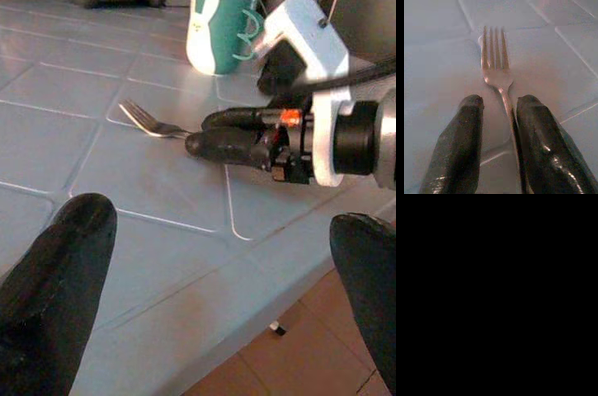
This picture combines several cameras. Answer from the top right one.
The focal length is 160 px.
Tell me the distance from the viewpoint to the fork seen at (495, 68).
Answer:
13.1 cm or so.
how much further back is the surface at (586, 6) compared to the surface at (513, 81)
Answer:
Close to 16.0 cm.
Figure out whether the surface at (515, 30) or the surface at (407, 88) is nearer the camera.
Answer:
The surface at (407, 88), I think.
